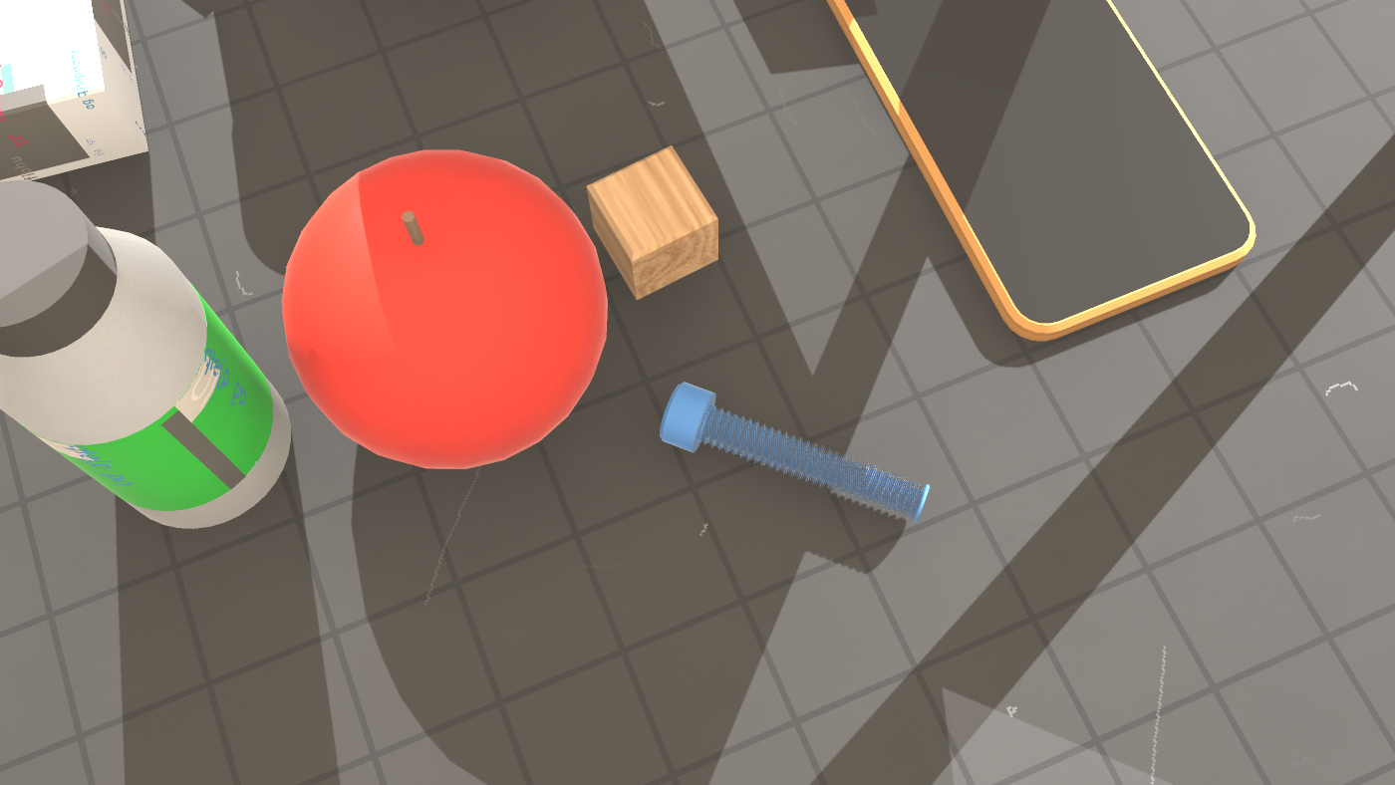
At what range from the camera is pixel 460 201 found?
0.948 ft

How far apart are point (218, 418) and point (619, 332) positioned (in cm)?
10.2

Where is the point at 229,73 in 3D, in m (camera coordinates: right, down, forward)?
(-0.131, -0.090, 0.381)

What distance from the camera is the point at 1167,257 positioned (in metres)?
0.347

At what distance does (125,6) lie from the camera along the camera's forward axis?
39.0 centimetres

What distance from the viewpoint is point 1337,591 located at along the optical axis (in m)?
0.322

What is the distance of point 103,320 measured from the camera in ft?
0.841

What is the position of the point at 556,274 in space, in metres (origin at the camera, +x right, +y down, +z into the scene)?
(-0.030, -0.025, 0.292)

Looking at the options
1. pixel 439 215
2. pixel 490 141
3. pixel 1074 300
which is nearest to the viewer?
pixel 439 215

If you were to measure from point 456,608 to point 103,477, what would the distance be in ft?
0.275

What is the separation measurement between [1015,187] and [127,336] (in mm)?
218

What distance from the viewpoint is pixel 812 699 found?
31.5 centimetres

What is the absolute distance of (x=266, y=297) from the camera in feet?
1.165

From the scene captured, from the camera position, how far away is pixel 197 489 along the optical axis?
0.311 meters

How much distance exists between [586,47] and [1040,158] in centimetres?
12.9

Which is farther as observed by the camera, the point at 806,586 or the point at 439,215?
the point at 806,586

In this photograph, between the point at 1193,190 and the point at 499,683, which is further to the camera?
the point at 1193,190
